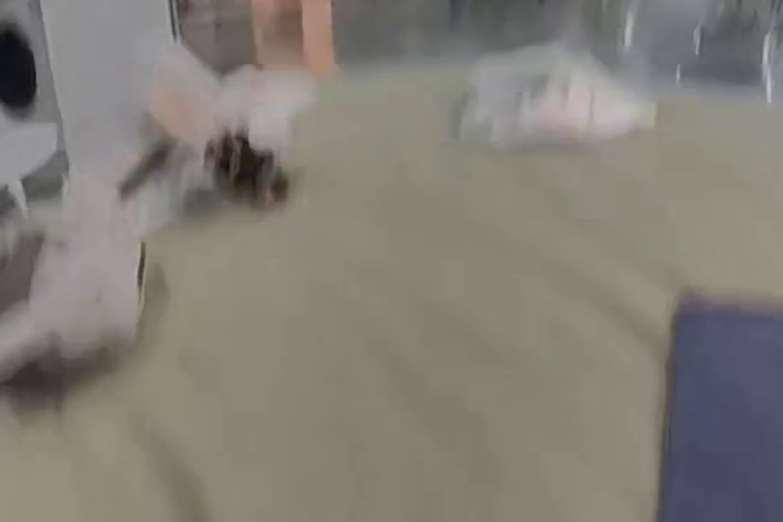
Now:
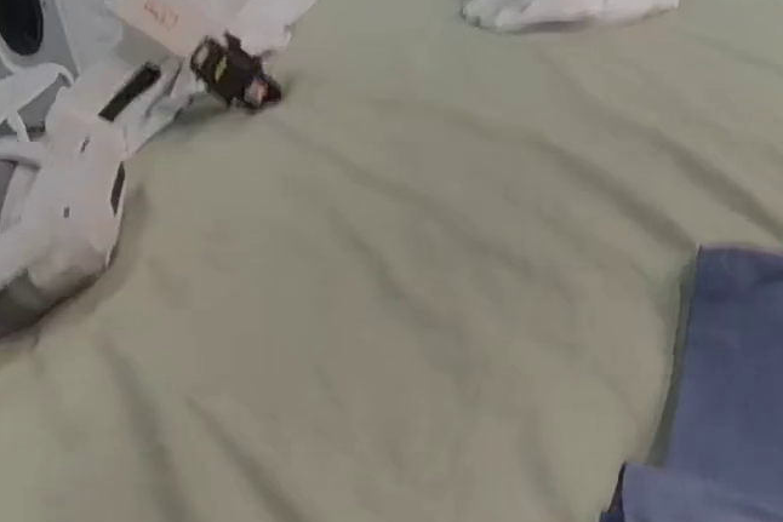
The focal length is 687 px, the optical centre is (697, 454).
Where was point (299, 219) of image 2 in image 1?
[315, 314]
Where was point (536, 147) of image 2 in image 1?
[532, 257]
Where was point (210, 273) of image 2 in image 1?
[231, 358]
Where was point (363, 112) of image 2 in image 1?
[368, 213]
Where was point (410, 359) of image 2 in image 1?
[428, 448]
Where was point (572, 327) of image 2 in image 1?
[574, 424]
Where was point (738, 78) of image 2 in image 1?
[712, 194]
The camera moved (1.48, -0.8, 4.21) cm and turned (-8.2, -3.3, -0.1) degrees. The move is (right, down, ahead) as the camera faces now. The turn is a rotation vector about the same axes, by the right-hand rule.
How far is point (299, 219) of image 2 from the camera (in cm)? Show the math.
In image 1: (315, 314)
Lens distortion: too large to triangulate
Depth ≈ 37.4 cm
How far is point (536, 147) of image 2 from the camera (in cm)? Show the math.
In image 1: (532, 257)
Lens distortion: too large to triangulate
Depth ≈ 43.8 cm
